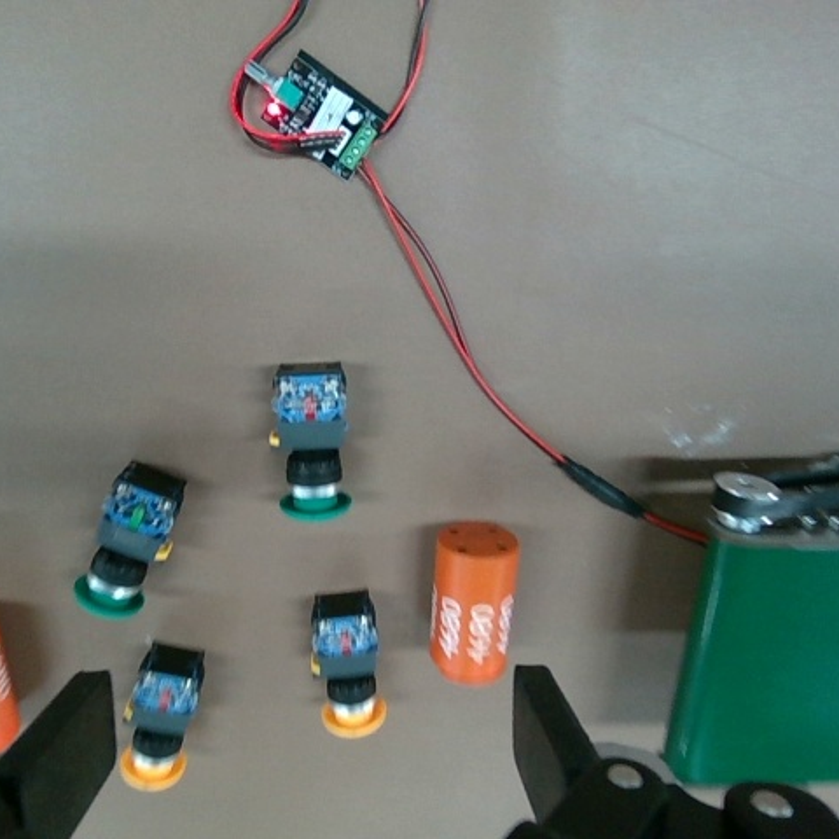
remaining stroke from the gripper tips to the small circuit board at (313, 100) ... 6.2 inches
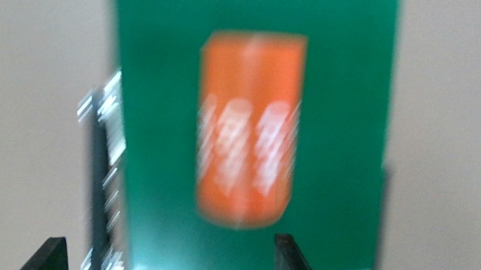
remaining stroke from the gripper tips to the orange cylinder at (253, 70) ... 0.6 inches
